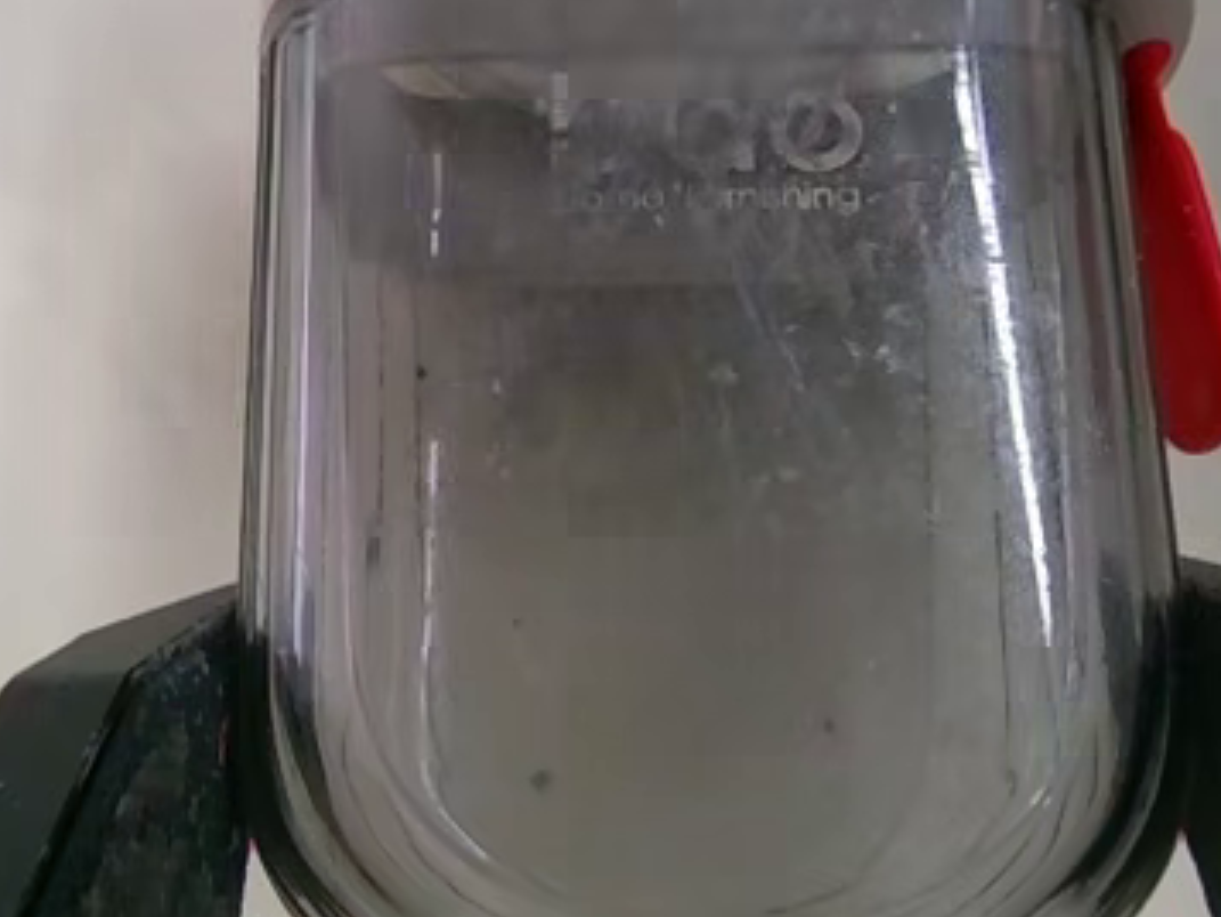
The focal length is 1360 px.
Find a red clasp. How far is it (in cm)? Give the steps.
Pixel: (1195, 295)
Edges: (1148, 44), (1216, 449)
Size in the image = √((1216 - 1148)² + (449 - 44)²) = 411 px
Physical size ≈ 3.0 cm
Distance = focal length × physical size / size in the image = 1360 × 3.0 / 411 = 9.9 cm
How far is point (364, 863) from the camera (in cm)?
8.9
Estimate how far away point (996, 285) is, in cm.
9.0
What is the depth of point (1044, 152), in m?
0.092
